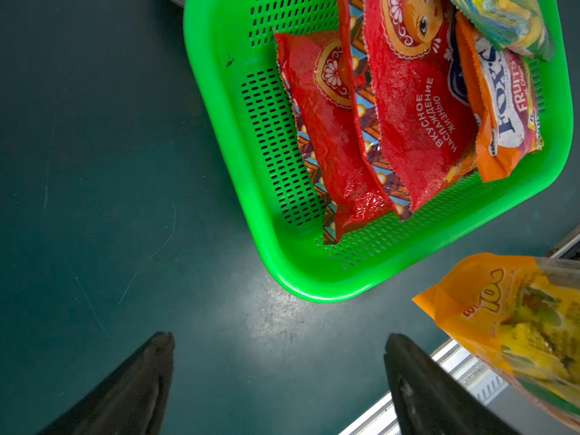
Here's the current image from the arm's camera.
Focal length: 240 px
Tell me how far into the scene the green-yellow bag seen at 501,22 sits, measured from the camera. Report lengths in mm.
175 mm
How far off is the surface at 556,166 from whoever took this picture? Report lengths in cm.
27.7 cm
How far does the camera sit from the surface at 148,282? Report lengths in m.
0.246 m
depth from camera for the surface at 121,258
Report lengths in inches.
9.3 in
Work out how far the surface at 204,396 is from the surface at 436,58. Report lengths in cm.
39.5 cm
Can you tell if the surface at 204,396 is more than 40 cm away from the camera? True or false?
false
